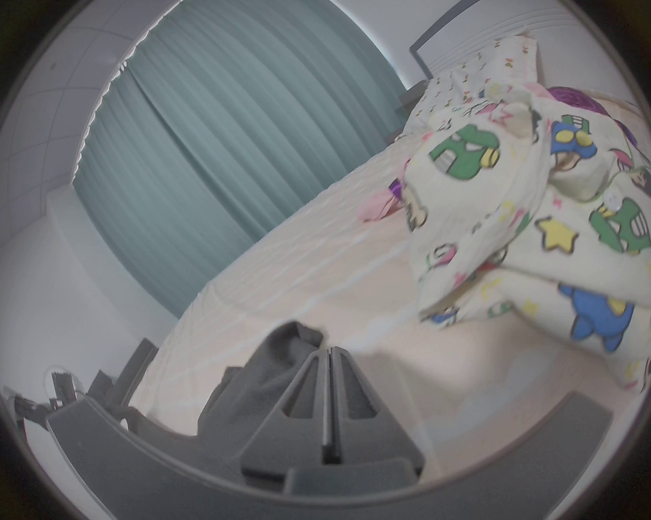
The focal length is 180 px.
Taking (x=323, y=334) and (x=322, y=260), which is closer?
(x=323, y=334)

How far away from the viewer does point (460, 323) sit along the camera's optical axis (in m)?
0.086

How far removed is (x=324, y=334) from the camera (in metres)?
0.155

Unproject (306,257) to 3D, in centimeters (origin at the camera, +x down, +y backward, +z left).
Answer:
(-0.5, -32.9, 3.6)

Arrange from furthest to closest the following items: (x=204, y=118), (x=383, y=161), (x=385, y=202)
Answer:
(x=204, y=118), (x=383, y=161), (x=385, y=202)

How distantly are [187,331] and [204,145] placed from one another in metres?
1.282

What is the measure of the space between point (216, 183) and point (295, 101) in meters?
0.833

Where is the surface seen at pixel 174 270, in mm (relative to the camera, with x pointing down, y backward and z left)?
(109, -1492, 1575)

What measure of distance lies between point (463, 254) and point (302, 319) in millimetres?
167

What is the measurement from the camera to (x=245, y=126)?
984 mm

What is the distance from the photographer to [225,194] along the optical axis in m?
1.204

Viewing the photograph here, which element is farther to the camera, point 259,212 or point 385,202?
point 259,212

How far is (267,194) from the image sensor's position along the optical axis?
49.11 inches

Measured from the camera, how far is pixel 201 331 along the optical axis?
404mm

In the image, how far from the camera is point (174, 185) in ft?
3.628

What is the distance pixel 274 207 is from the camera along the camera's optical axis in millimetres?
1299

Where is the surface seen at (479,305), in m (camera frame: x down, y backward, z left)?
(0.025, -0.074, -0.083)

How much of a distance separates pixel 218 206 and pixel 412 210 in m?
1.503

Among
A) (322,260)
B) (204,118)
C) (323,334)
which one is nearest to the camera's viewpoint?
(323,334)

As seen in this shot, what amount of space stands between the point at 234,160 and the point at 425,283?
4.724 feet

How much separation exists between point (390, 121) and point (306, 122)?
2.064ft

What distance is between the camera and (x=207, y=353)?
0.907 ft

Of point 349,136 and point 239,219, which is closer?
point 349,136
